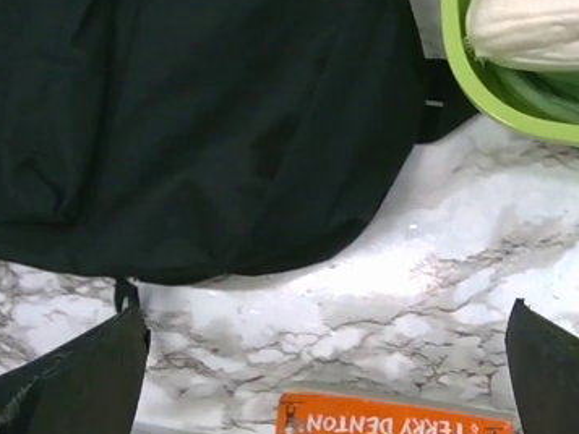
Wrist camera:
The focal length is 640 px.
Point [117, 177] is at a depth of 423 mm.
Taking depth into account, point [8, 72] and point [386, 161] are 261 mm apart.
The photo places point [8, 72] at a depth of 440 mm.
